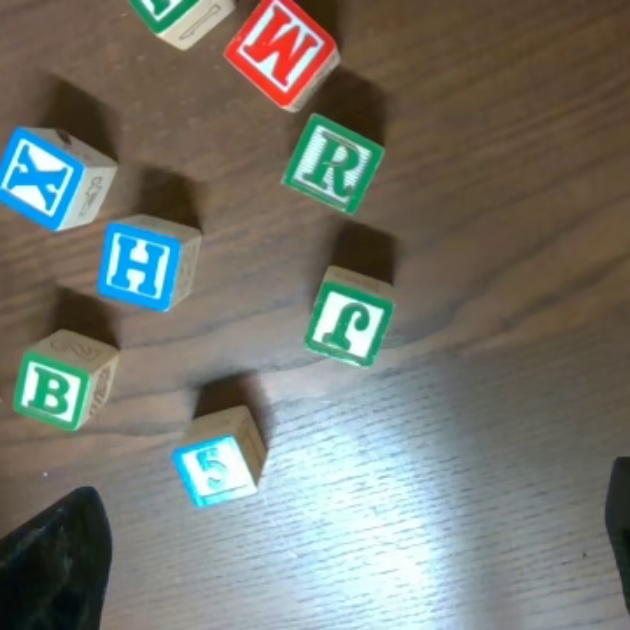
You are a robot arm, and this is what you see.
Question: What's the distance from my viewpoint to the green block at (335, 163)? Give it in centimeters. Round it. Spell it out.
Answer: Twenty-one centimetres

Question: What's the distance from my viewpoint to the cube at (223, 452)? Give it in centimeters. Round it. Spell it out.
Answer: Twenty-five centimetres

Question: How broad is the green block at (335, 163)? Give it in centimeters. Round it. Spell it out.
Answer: Three centimetres

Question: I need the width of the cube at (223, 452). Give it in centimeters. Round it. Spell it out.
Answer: Four centimetres

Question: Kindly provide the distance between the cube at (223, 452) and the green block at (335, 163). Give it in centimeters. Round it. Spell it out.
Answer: Thirteen centimetres

